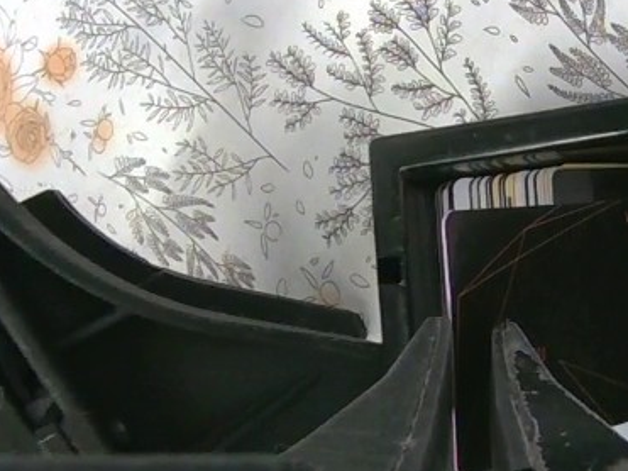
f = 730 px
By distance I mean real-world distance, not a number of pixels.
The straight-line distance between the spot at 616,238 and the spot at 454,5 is 12.1 centimetres.
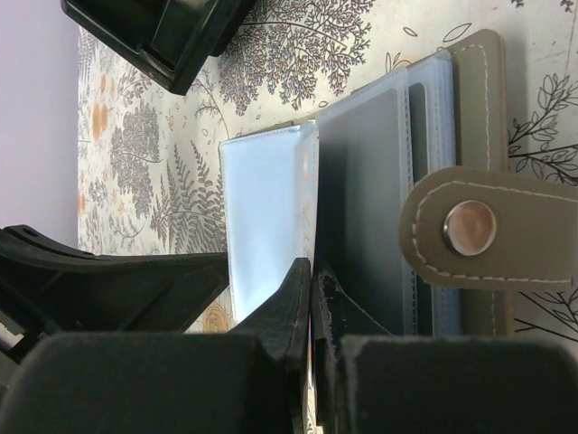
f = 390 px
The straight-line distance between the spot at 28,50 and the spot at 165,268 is 53.6 centimetres.
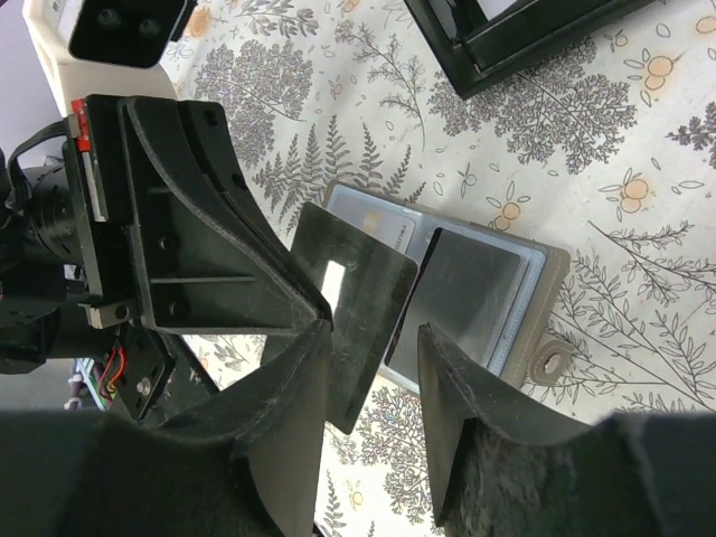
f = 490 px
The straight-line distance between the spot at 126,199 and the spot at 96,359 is 32.3 centimetres.
